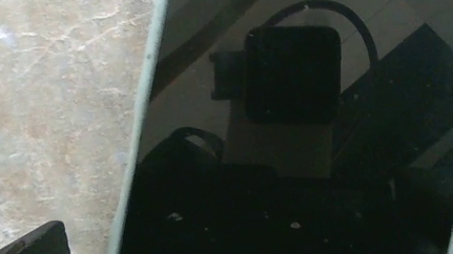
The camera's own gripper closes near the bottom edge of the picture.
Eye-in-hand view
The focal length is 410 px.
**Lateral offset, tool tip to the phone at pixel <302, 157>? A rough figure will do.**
Roughly 1 cm right.

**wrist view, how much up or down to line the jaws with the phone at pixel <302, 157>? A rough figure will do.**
2 cm up in the tool frame.

